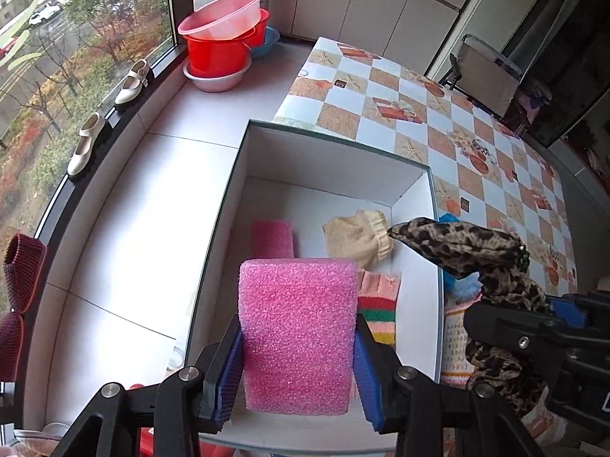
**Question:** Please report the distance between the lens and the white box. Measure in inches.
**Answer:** 12.8

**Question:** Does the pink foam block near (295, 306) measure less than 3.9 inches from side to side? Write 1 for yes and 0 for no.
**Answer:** 1

